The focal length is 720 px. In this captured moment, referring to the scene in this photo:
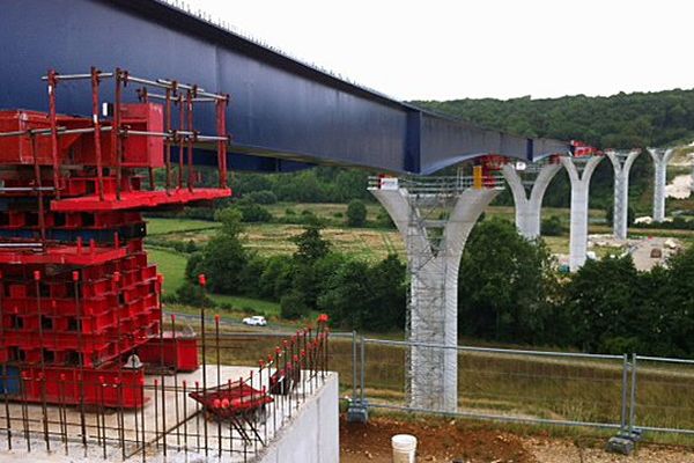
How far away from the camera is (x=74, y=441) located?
6895mm

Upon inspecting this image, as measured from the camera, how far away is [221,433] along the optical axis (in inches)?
283

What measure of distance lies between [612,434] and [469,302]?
3472cm

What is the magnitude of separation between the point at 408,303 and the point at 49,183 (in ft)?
82.5

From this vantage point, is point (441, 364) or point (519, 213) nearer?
point (441, 364)

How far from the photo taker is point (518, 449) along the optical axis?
11.4 meters

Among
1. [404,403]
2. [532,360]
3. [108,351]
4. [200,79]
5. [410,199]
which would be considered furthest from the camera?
[532,360]

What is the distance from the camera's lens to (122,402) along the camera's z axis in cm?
701

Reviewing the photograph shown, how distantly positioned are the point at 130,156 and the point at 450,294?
70.7 ft

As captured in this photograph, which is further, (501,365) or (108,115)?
(501,365)

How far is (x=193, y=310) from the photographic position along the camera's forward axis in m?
46.2

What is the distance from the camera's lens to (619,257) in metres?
46.1

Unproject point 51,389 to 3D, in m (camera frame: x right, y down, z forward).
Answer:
(-3.17, 1.69, 7.70)

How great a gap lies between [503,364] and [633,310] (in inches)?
538

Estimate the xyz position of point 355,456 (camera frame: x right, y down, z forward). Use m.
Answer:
(0.14, 3.52, 11.22)

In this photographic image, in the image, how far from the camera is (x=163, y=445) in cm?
672

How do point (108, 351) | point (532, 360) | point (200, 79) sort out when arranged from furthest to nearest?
1. point (532, 360)
2. point (200, 79)
3. point (108, 351)

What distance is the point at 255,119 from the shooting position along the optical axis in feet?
42.4

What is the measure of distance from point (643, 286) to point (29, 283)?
40988mm

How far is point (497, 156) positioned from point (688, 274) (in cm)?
1400

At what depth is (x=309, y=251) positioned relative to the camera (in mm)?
54750

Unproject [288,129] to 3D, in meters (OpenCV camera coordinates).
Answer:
(-1.17, -2.06, 14.41)

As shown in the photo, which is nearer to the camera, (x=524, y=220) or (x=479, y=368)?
(x=479, y=368)
